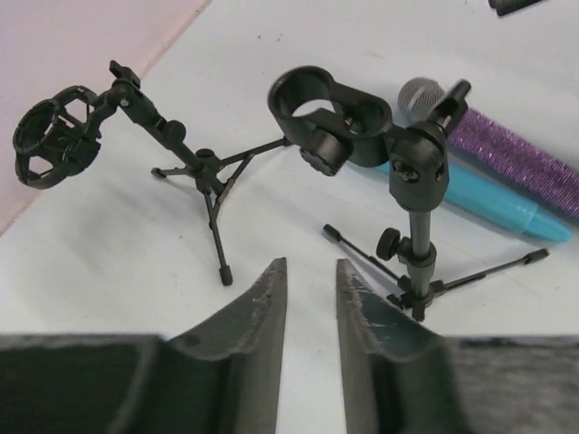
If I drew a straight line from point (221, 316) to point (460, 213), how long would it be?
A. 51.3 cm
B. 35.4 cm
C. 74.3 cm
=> B.
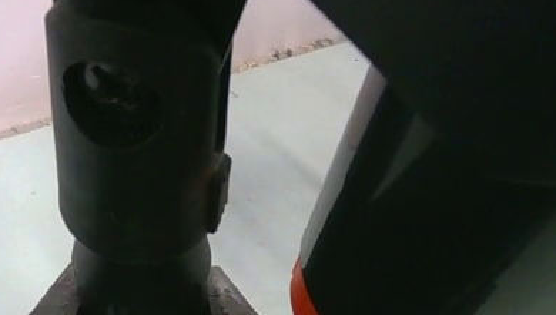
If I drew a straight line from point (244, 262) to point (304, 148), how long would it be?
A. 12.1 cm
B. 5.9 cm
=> A.
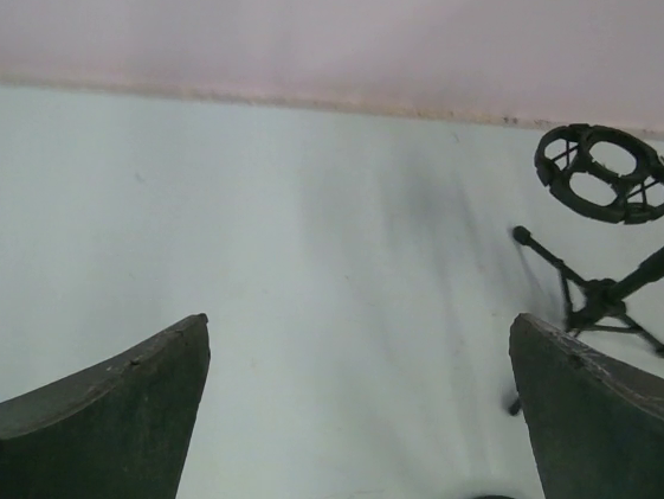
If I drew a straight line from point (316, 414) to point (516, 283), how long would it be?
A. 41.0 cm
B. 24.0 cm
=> B.
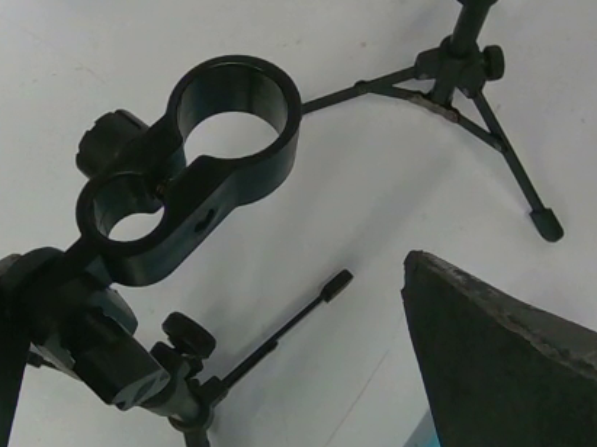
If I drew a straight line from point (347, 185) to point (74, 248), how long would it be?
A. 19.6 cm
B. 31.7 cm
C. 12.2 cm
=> B.
